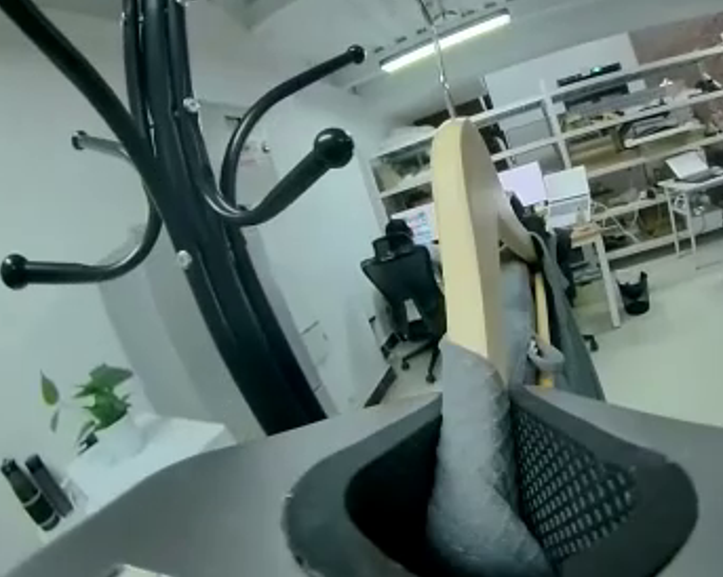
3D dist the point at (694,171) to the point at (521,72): 2.03 meters.
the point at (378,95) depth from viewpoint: 3.21 meters.
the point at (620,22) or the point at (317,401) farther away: The point at (620,22).
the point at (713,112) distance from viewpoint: 1.49 meters.
